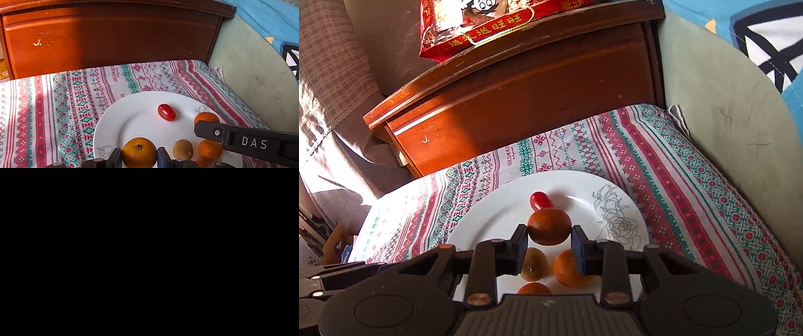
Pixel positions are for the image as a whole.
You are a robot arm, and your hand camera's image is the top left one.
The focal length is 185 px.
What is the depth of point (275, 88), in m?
0.279
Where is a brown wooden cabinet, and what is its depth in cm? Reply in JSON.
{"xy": [104, 31], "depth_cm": 30.0}
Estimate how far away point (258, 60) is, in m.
0.305
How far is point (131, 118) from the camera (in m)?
0.264
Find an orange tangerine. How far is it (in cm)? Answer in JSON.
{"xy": [139, 154], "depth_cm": 13.7}
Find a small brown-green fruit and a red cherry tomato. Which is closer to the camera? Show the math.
Small brown-green fruit: pixel (182, 149), depth: about 21.7 cm
Red cherry tomato: pixel (166, 112), depth: about 26.8 cm
Compare the depths: 21.7 < 26.8
Closer to the camera: small brown-green fruit
